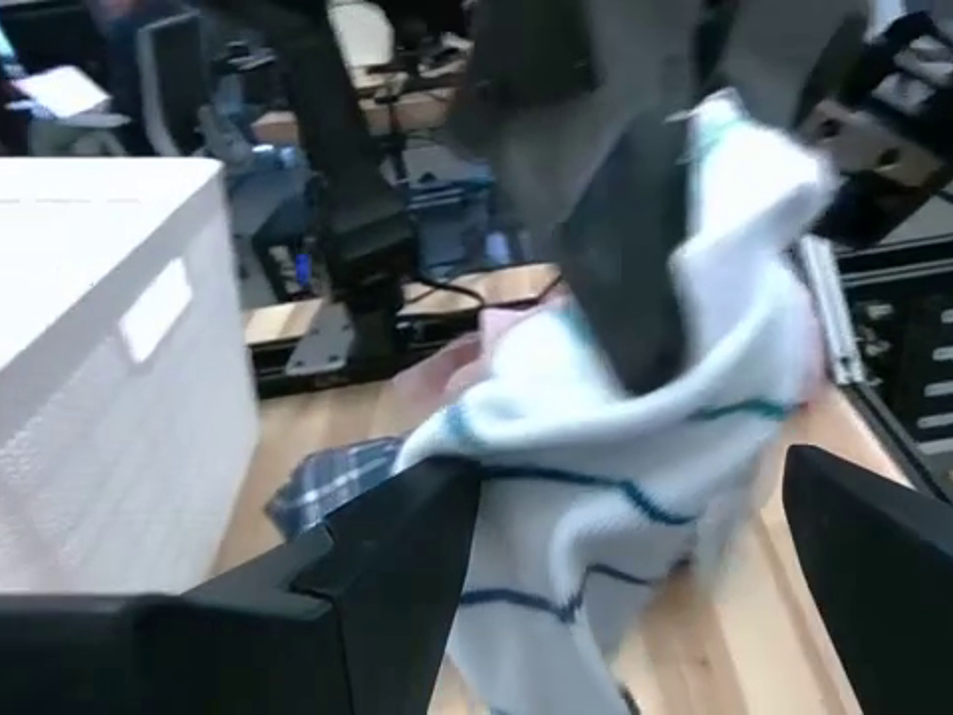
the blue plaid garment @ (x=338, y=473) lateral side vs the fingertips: left
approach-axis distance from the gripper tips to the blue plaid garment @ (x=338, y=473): 20 centimeters
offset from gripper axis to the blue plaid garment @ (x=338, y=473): left 14 centimeters, down 11 centimeters
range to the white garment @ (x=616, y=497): 9 centimeters
